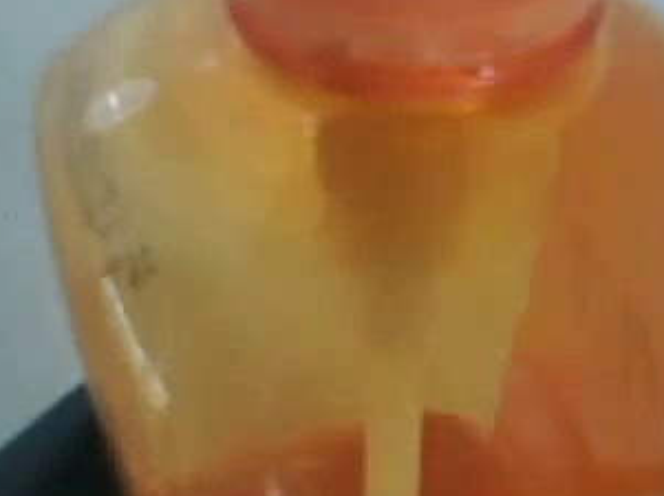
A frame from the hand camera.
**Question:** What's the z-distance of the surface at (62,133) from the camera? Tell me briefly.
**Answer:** About 38.2 centimetres from the camera.

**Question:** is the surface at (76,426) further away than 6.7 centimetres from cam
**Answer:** Yes

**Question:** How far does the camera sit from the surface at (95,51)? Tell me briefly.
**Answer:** The camera is 41.0 centimetres from the surface at (95,51).

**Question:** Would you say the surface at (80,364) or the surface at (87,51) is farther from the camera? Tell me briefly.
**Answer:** The surface at (87,51) is the farther one.

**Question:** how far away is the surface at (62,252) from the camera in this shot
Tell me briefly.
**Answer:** 35.1 centimetres from the camera.

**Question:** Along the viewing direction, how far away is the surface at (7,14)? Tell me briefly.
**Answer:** Somewhere near 41.9 centimetres.

